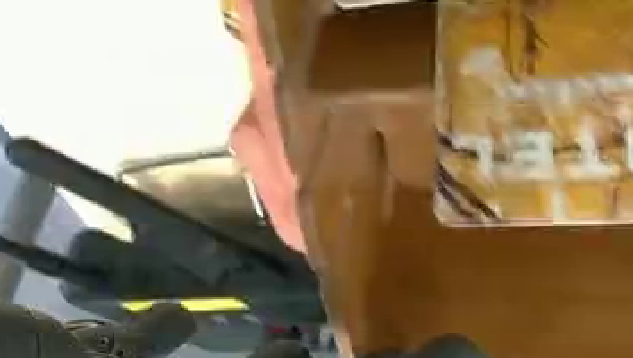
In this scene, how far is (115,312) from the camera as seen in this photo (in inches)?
15.88

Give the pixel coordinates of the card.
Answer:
[617, 97]

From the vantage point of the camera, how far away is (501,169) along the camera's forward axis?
0.430 feet

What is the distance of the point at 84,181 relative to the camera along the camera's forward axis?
0.812ft

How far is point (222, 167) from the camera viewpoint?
0.378 metres
